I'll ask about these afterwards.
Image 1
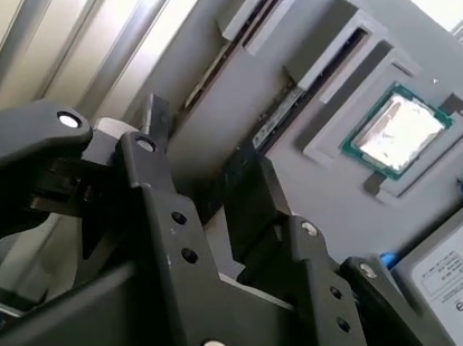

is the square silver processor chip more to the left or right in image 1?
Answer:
right
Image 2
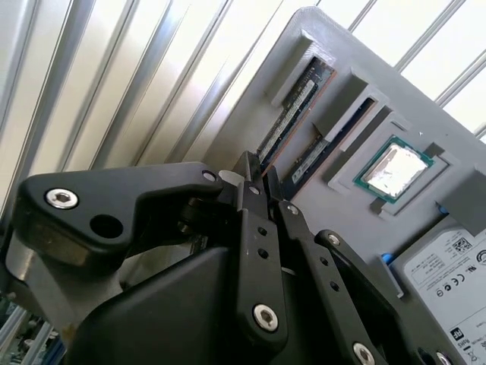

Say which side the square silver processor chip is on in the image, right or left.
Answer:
right
